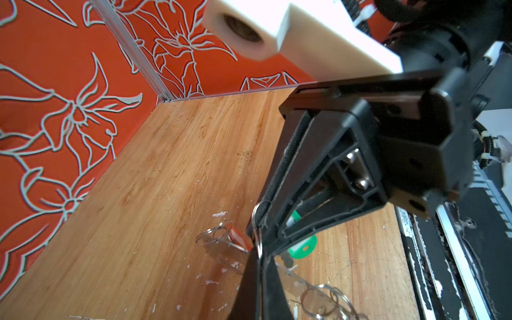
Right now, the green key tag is 4.0 centimeters from the gripper tips.
